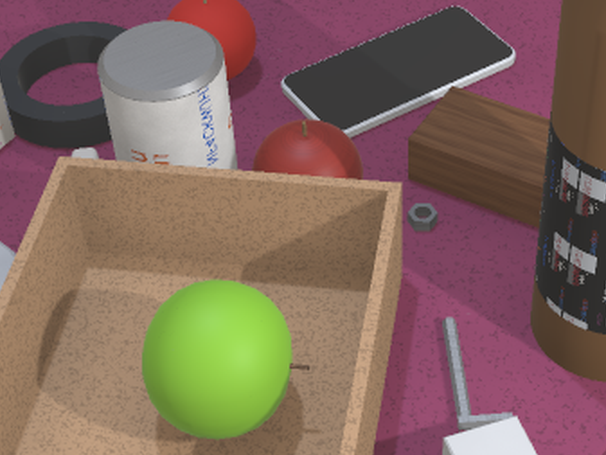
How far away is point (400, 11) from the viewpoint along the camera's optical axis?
3.273 ft

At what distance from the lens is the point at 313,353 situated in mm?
768

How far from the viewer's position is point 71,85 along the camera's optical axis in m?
0.956

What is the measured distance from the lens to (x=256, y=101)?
933mm

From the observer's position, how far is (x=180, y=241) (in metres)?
0.815

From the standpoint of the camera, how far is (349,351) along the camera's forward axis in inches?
30.21

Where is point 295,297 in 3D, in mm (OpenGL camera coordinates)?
(-4, -41, -799)

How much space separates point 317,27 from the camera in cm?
98.9

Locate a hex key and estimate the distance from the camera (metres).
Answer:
(461, 385), 0.740 metres

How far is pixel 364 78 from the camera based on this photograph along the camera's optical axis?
932mm
